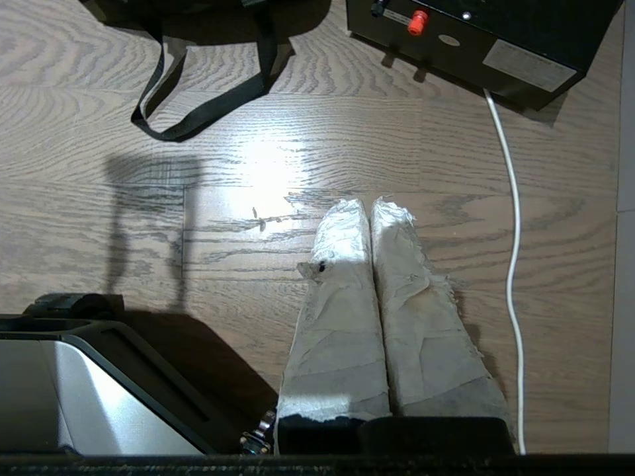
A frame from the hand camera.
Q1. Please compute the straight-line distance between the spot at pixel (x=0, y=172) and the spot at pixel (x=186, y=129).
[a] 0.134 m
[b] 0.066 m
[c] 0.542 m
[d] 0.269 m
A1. d

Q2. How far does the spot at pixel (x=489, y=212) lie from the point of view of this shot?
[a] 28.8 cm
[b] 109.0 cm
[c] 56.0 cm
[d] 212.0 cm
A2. c

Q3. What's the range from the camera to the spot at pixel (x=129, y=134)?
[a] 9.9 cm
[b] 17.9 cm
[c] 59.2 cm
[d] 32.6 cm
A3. c

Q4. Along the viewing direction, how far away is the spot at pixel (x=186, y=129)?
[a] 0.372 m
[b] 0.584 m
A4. b

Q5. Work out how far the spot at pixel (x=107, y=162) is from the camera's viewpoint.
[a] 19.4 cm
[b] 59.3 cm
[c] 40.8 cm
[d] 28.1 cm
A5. b

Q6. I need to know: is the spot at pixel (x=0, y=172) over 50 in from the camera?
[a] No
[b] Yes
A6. a

